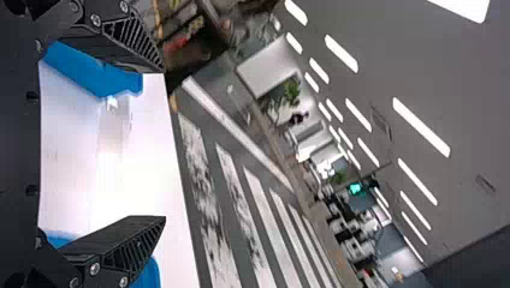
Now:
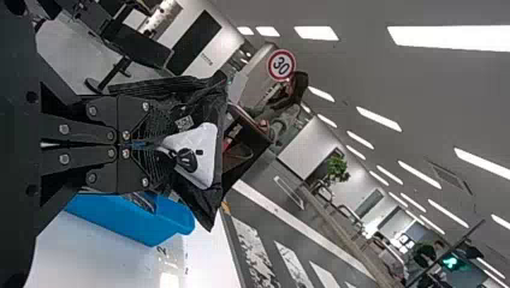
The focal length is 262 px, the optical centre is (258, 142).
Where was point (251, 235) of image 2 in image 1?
[195, 132]
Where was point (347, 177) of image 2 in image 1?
[296, 103]
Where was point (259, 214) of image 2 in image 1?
[205, 118]
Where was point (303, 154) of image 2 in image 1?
[262, 71]
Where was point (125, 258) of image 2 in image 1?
[76, 98]
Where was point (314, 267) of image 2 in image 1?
[246, 172]
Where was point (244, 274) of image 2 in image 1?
[182, 163]
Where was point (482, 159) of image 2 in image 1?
[411, 113]
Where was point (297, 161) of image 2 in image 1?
[255, 77]
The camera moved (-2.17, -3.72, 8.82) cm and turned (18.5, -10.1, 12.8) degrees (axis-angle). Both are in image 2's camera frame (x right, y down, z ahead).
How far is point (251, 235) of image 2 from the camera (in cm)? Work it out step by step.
Same point in image 1: (195, 132)
Lens distortion: small
Without the rotation = (195, 132) rotated by (-18.5, 10.1, -12.8) degrees = (250, 227)
Parallax in y = 227 - 235 = -8 px, too small to triangulate
Depth by eye ≈ 277.6 cm
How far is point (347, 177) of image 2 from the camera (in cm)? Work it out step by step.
Same point in image 1: (296, 103)
Lens distortion: small
Without the rotation = (296, 103) rotated by (-18.5, 10.1, -12.8) degrees = (344, 175)
Parallax in x = 344 - 347 = -3 px, too small to triangulate
Depth by eye ≈ 661.7 cm
